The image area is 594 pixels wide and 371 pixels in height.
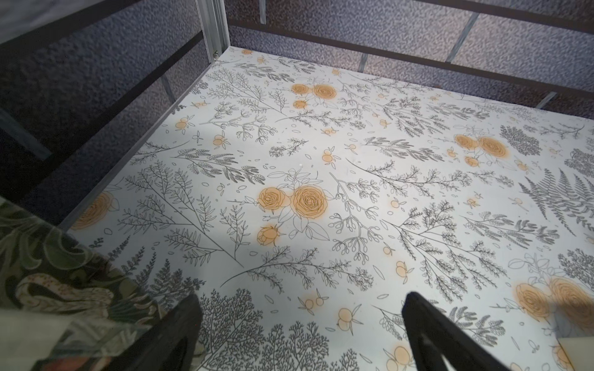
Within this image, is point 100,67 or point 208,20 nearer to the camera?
point 100,67

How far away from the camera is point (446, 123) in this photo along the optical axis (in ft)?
1.079

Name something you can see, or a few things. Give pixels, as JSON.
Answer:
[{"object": "bag", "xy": [48, 289]}]

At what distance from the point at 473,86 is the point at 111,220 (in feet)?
1.970

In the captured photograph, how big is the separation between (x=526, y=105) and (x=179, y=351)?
0.634 m

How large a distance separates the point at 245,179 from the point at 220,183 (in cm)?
2.7

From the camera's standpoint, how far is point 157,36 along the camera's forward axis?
311 mm

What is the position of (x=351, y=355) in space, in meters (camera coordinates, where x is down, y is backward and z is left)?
(0.122, -0.159, -0.040)

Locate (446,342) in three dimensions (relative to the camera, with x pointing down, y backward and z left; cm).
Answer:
(4.9, -6.9, -4.9)

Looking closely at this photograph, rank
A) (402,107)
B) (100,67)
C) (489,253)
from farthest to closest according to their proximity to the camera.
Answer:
(402,107), (100,67), (489,253)

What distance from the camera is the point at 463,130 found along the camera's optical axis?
324mm

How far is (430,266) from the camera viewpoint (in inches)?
7.92

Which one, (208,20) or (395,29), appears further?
(208,20)

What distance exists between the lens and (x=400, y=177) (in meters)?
0.260

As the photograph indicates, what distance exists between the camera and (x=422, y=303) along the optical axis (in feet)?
0.278

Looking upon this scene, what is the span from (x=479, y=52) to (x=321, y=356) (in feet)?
1.645

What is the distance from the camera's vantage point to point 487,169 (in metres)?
0.281

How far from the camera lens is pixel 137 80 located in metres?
0.293
